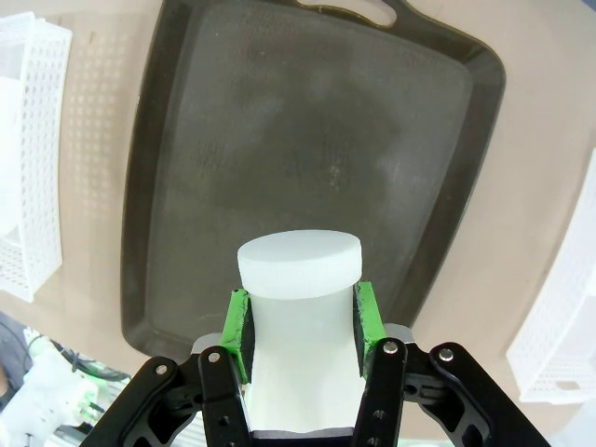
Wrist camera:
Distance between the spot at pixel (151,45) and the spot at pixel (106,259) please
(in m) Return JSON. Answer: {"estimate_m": 0.227}
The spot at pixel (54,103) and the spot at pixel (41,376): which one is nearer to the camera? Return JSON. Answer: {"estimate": "spot at pixel (54,103)"}
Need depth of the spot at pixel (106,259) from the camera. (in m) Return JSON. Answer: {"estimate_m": 0.328}
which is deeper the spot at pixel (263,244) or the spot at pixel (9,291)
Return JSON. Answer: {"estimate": "spot at pixel (9,291)"}
